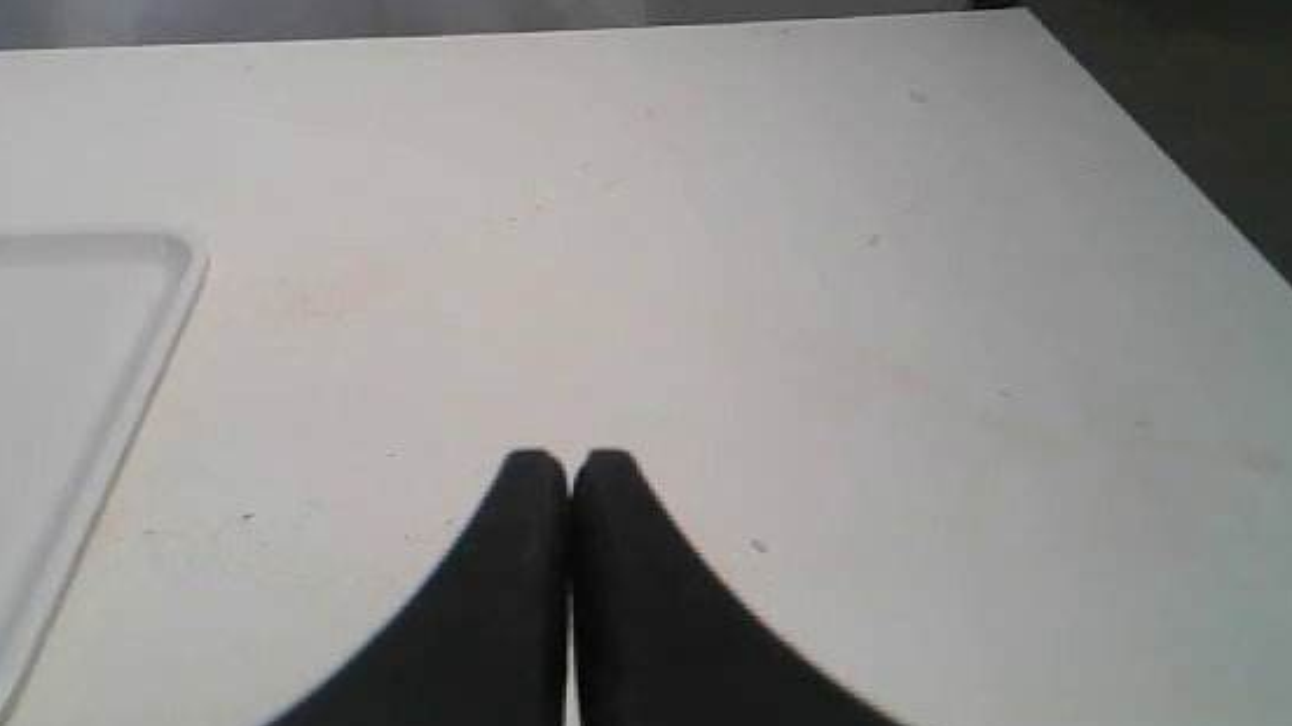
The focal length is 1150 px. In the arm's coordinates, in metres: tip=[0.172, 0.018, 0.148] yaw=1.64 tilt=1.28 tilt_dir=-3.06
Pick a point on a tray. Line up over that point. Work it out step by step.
Tray: at (134, 373)
Spot straight below the gripper: below the image
Gap right in the image ≈ -0.158 m
Gap up in the image ≈ 0.242 m
Image right, in the arm's axes = (cos(yaw), sin(yaw)) = (cos(1.64), sin(1.64)) = (-0.069, 0.998)
Image up, in the arm's axes = (-sin(yaw), cos(yaw)) = (-0.998, -0.069)
Move = gap right × image right + gap up × image up = -0.158 × (-0.069, 0.998) + 0.242 × (-0.998, -0.069) = (-0.231, -0.174) m
Goal = tip + move = (0.172, 0.018) + (-0.231, -0.174) = (-0.059, -0.156) m
Length of the move = √((-0.231)² + (-0.174)²) = 0.289 m
Lined up before moving (within 0.02 m)? 0.289 ≥ 0.02, so no
